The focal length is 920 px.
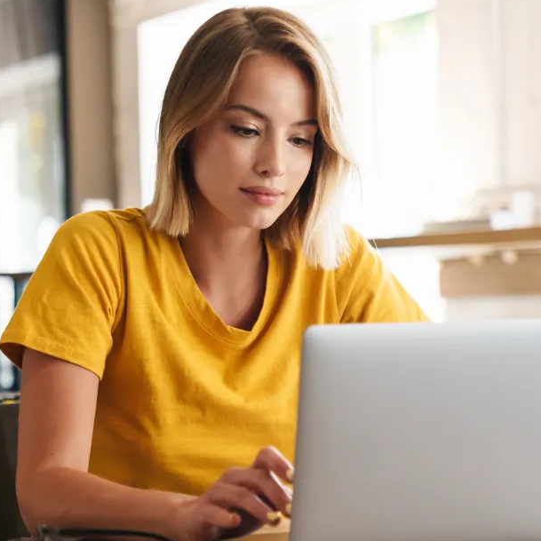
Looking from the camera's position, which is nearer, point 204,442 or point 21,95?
point 204,442

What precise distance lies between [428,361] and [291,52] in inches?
26.5

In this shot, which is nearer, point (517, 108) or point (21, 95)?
point (517, 108)

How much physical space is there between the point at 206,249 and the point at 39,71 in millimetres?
3987

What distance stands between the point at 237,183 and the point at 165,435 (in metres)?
0.36

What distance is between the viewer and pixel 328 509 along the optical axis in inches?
28.6

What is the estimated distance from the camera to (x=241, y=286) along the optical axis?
4.51 ft

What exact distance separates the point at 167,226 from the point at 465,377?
0.66 meters

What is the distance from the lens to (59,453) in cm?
102

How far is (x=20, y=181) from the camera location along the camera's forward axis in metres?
4.89

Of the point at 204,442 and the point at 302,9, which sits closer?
the point at 204,442

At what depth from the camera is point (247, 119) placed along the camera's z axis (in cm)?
124

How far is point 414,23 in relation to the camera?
12.6 ft

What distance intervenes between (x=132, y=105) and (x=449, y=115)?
2239 mm

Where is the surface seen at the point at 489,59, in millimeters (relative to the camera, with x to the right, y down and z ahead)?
(774, -746, 3256)

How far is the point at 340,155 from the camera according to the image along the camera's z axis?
4.42 feet

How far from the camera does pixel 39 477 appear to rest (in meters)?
1.01

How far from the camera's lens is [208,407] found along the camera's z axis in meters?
1.24

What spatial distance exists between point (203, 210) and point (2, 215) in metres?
3.68

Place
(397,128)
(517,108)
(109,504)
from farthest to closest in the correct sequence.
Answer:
(397,128), (517,108), (109,504)

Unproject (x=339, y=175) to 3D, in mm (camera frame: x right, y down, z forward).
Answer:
(105, -144, 1388)

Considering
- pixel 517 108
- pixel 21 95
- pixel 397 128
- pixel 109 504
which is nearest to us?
pixel 109 504

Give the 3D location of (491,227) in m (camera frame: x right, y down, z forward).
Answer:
(0.71, -0.14, 2.94)
